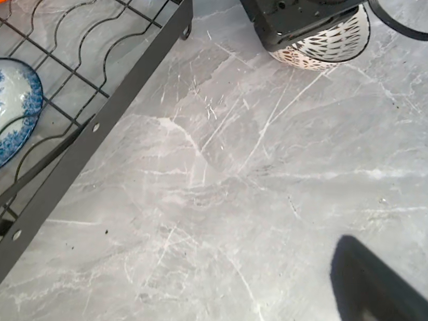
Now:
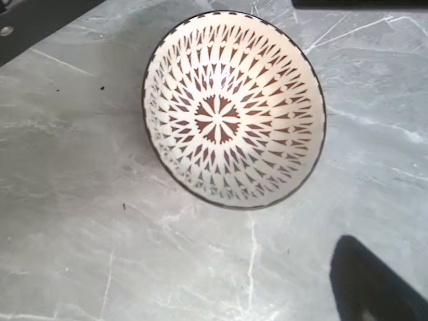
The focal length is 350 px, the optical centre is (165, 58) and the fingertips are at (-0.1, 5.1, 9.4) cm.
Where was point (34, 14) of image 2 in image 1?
[34, 211]
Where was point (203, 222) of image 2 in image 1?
out of view
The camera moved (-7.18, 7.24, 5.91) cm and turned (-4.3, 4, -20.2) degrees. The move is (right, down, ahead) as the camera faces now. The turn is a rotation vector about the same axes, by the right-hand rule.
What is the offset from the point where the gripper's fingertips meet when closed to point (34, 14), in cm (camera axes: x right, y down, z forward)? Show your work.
Match in image 1: (34, 211)
Lens distortion: small, but non-square pixels can throw off triangulation
Depth ~ 21.4 cm
Right of the camera ~ -8.0 cm
Down from the camera ~ -2.5 cm
From the fingertips = (right, down, depth) - fingertips = (-8.0, -2.5, 21.4) - (-0.1, 5.1, 9.4) = (-7.9, -7.6, 12.0) cm
Would the fingertips close on that exact spot? no
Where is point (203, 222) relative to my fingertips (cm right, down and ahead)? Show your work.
Match in image 1: out of view, so can't triangulate
Depth ~ 24.1 cm
Right of the camera ~ 2.6 cm
Down from the camera ~ 10.6 cm
From the fingertips = (right, down, depth) - fingertips = (2.6, 10.6, 24.1) - (-0.1, 5.1, 9.4) = (2.7, 5.5, 14.7) cm
Would the fingertips close on that exact spot? no
